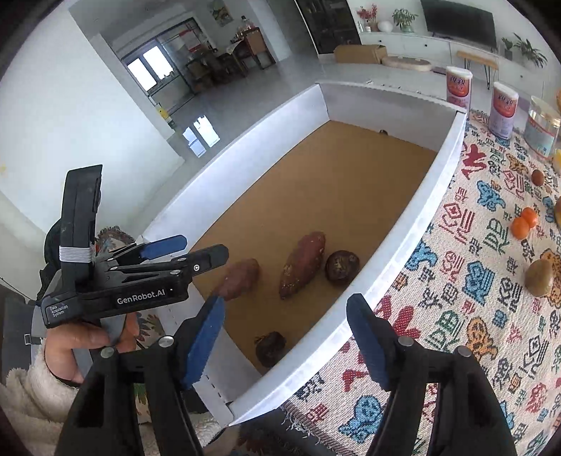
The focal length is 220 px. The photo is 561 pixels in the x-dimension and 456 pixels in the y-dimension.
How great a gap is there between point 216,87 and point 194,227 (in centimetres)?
450.9

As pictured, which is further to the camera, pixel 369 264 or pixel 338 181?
pixel 338 181

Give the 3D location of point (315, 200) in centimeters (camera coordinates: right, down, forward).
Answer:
(5.4, -4.2, 33.9)

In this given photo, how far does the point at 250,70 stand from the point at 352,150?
14.023 ft

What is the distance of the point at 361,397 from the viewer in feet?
0.558

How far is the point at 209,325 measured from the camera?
0.086m

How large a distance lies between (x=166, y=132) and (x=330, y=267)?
3.297 meters

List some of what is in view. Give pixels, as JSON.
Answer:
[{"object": "small brown fruit", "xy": [537, 177]}, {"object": "clear jar", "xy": [542, 131]}]

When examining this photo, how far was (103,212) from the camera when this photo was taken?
1518mm

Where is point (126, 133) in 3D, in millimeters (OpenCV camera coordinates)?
(-1301, -826, 1393)

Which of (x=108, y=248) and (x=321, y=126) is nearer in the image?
(x=321, y=126)

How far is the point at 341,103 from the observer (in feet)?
1.273

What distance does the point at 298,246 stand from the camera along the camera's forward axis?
27.0 centimetres

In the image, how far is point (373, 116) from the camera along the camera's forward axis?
1.173 ft

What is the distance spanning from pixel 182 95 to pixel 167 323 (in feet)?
17.751

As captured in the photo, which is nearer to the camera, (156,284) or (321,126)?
(156,284)

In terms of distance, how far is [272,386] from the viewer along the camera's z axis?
0.127 m

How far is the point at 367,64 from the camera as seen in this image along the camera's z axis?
200.6cm
